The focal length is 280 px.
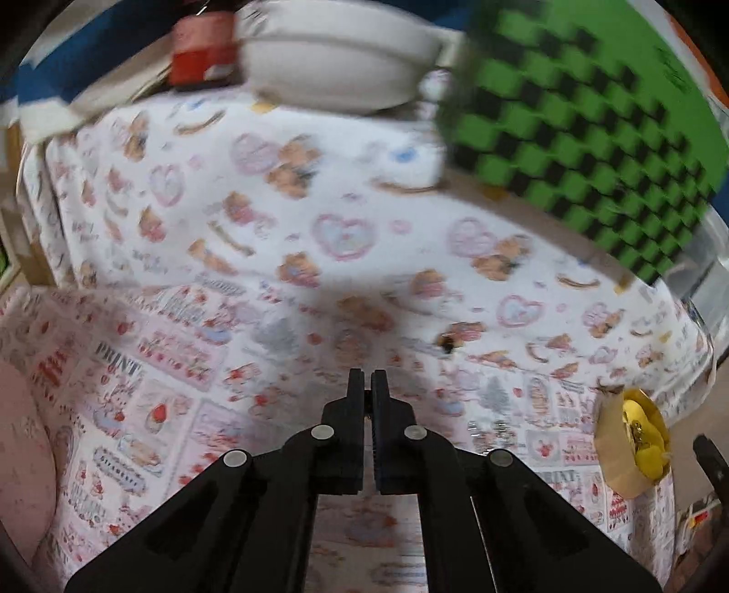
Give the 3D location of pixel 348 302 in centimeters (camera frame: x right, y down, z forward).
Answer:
(-1.1, -0.2, 20.5)

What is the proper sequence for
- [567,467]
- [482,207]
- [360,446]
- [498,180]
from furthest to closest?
[567,467]
[482,207]
[498,180]
[360,446]

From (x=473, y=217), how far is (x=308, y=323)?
0.135 m

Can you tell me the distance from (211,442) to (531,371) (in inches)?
10.31

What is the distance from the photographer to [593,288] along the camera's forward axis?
0.149 meters

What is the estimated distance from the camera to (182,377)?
0.149 meters

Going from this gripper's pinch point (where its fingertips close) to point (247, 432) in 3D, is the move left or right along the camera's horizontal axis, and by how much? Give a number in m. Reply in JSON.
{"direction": "left", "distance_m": 0.065}

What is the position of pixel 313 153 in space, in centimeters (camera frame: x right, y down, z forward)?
(-2.6, -7.8, 13.0)

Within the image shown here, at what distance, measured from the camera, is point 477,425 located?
17.7 centimetres

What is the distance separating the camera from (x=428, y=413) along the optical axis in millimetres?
175

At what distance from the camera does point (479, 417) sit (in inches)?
7.17

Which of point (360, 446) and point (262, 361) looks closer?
point (360, 446)

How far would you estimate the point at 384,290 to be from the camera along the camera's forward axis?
184mm

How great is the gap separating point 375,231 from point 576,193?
110 millimetres

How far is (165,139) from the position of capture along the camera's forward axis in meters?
0.124

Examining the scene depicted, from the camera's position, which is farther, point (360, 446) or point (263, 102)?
point (263, 102)

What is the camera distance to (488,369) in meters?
0.214

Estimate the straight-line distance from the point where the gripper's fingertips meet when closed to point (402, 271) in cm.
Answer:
7.3

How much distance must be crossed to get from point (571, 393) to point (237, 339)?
309mm

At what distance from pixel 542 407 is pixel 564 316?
0.087 m

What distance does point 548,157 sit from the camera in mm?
87

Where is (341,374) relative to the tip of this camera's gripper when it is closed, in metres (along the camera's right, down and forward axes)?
(-0.014, 0.011, 0.050)

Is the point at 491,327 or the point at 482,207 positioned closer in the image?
the point at 482,207

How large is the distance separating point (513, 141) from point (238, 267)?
19.0 cm

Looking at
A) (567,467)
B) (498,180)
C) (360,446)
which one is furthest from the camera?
(567,467)

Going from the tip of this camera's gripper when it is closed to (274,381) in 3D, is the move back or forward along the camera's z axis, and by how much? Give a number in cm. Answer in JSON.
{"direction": "forward", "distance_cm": 3.4}

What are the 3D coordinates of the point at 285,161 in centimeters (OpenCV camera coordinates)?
(-4.2, -7.8, 13.4)
